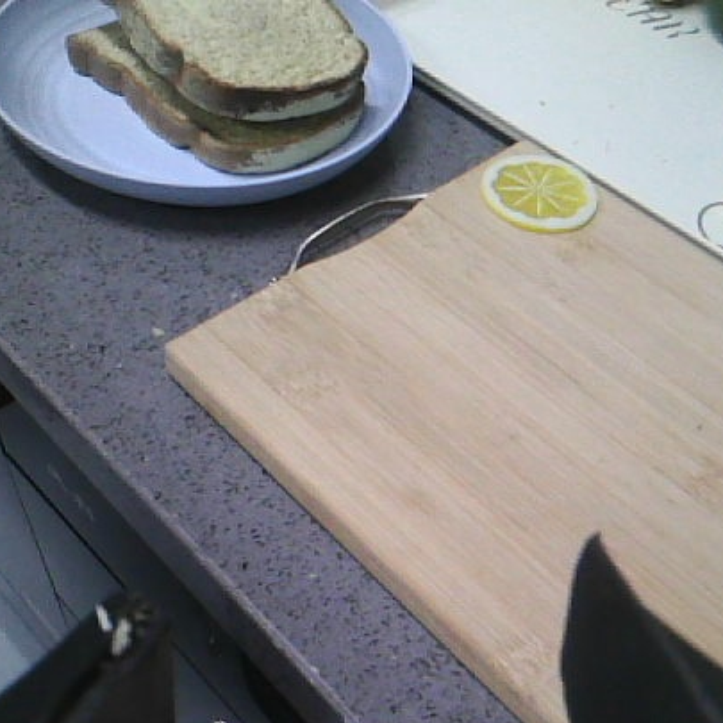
(1) How much distance separates the camera from the light-blue plate @ x=70, y=120?
[A] 47cm
[B] 25cm
Solution: A
(2) To center the light-blue plate @ x=70, y=120 on the gripper's axis, what sideways and vertical motion is required?
[A] 15cm right, 5cm down
[B] 15cm left, 5cm up
[C] 15cm right, 5cm up
[D] 15cm left, 5cm down
Solution: B
(3) how far do I still have to push forward to be even with the bread @ x=256, y=61
[A] 36cm
[B] 140cm
[C] 89cm
[D] 56cm
Solution: A
(4) left or right of the gripper, the bread @ x=256, y=61?
[A] left
[B] right
Solution: A
(5) Based on the wrist camera, what up or down move of the end effector aligns it with the bread @ x=256, y=61?
[A] 8cm down
[B] 8cm up
Solution: B
